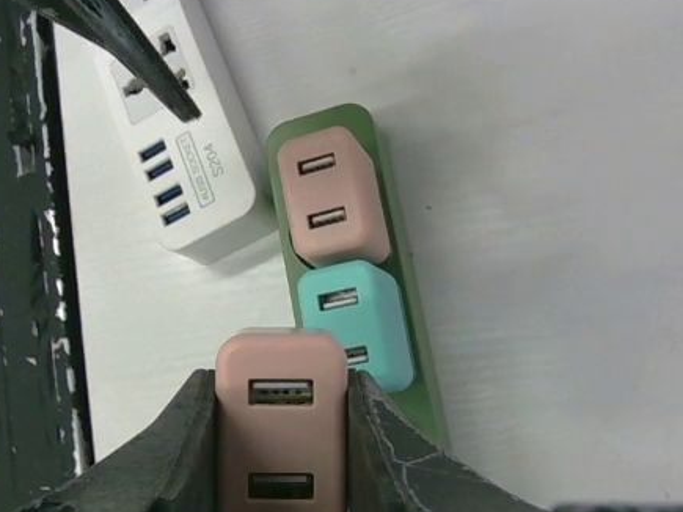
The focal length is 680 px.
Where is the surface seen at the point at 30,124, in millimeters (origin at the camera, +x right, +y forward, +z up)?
(-161, 345, 68)

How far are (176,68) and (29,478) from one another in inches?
8.05

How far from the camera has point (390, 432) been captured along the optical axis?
10.3 centimetres

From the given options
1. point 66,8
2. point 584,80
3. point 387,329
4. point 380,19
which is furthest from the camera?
point 380,19

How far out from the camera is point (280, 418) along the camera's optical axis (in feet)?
0.413

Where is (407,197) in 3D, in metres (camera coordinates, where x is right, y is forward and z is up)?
(0.027, 0.288, 0.024)

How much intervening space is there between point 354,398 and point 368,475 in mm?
29

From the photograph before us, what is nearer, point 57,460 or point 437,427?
point 437,427

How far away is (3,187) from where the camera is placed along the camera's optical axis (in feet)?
1.123

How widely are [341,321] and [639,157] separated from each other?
140mm

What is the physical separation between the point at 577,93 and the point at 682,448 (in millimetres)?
139

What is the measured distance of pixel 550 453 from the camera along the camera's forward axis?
25.7 cm

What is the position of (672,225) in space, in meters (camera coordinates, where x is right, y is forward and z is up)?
(0.121, 0.260, 0.011)

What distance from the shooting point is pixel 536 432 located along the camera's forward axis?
0.851 feet

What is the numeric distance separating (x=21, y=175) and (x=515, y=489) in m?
0.278

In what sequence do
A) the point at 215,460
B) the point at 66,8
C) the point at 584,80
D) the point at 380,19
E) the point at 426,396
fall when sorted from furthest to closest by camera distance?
1. the point at 380,19
2. the point at 584,80
3. the point at 426,396
4. the point at 66,8
5. the point at 215,460

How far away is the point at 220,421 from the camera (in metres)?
0.125

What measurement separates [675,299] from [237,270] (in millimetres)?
175

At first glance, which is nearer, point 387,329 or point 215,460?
point 215,460

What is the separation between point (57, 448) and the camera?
310 mm

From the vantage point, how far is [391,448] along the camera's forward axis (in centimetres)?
9.6

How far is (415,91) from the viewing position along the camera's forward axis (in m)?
0.295

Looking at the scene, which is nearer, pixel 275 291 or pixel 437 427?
pixel 437 427
